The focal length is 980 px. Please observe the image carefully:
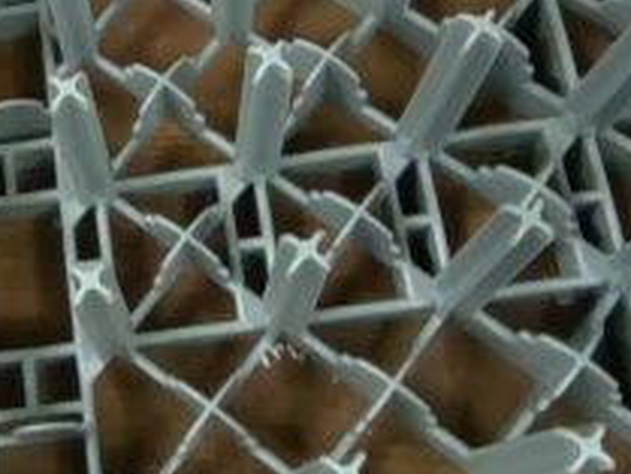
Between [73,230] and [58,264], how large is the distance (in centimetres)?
1.8

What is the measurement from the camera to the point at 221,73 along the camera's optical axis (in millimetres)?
347

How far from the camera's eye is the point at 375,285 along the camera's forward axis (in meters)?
0.33

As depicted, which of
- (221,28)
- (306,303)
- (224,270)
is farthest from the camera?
(221,28)

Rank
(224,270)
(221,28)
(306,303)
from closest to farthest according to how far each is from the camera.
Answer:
(306,303), (224,270), (221,28)

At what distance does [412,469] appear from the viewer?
1.055ft

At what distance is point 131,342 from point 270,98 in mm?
88

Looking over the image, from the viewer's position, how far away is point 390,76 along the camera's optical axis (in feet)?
1.18

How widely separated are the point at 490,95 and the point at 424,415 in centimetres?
11.3

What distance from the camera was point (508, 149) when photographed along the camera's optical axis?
34.6 cm

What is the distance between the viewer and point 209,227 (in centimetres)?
31.9

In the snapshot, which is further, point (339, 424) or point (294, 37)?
point (294, 37)

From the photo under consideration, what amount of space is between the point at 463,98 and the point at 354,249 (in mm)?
60

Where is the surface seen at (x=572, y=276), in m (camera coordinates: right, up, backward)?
(0.076, -0.012, -0.331)

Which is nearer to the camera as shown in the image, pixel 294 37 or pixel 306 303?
pixel 306 303

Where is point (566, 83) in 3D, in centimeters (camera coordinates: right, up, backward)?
(7.8, 5.0, -34.9)

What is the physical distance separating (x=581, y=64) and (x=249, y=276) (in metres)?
0.13

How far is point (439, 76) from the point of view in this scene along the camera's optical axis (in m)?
0.29

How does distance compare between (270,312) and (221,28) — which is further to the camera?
(221,28)

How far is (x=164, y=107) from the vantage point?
1.076 feet

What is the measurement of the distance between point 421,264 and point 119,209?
10.0 centimetres

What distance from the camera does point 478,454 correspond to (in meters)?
0.30

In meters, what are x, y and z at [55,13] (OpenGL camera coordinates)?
(-0.081, 0.071, -0.299)
